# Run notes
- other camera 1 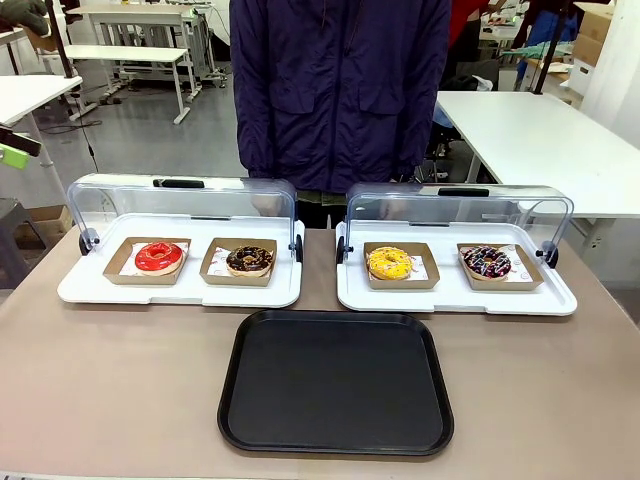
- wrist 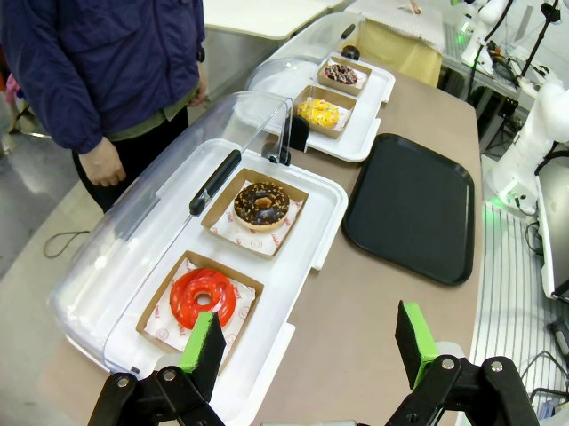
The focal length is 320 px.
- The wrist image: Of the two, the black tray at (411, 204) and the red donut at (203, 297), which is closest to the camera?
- the red donut
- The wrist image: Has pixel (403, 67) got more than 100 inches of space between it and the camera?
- no
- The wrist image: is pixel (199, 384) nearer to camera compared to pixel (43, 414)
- yes
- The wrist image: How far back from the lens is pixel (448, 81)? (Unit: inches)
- 80.5 inches
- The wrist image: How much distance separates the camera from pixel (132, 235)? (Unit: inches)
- 19.2 inches
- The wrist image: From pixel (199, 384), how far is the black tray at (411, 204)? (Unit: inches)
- 23.1 inches
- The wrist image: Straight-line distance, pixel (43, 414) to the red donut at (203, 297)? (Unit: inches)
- 37.3 inches
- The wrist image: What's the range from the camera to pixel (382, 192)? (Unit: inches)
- 24.4 inches
